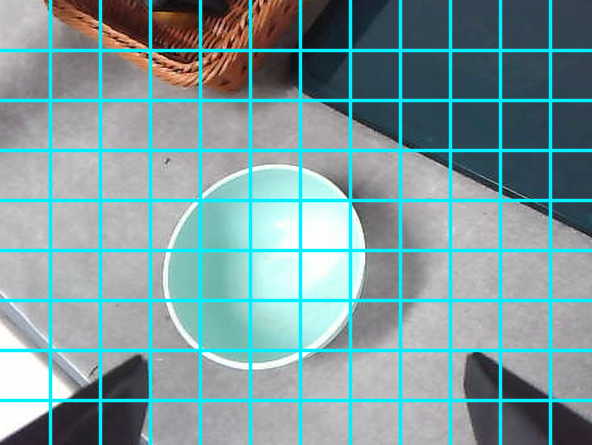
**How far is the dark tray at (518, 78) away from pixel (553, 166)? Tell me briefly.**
The dark tray at (518, 78) and pixel (553, 166) are 6.7 cm apart.

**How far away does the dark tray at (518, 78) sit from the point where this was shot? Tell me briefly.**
From where the picture was taken, the dark tray at (518, 78) is about 38.2 cm away.

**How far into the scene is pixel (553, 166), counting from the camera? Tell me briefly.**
The range from the camera to pixel (553, 166) is 35.3 cm.

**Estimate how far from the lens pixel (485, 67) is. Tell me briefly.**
The camera sees pixel (485, 67) at a depth of 39.2 cm.

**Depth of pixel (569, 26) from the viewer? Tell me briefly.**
The range from the camera to pixel (569, 26) is 38.5 cm.

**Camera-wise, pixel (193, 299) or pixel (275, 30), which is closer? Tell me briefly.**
Of pixel (193, 299) and pixel (275, 30), the lower depth value goes to pixel (193, 299).

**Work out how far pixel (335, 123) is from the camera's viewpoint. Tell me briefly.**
From the viewpoint of this photo, pixel (335, 123) is 41.5 cm away.

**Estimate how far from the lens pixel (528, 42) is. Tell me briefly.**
The range from the camera to pixel (528, 42) is 38.9 cm.

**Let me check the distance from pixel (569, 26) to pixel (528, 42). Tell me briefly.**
Pixel (569, 26) and pixel (528, 42) sit about 2.7 cm from each other.

